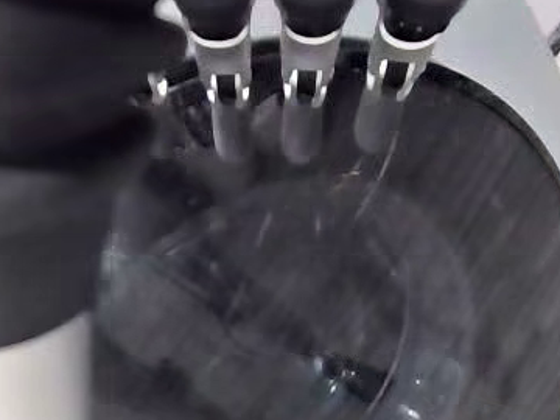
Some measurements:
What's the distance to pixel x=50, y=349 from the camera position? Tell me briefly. Looks like 7.4 centimetres.
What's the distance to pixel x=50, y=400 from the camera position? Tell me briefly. Looks like 7.6 centimetres.
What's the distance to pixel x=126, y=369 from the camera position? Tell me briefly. Looks like 21.6 centimetres.
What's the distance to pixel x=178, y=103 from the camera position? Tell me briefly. Looks like 19.0 centimetres.
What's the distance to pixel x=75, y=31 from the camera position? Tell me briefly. Looks like 5.5 centimetres.
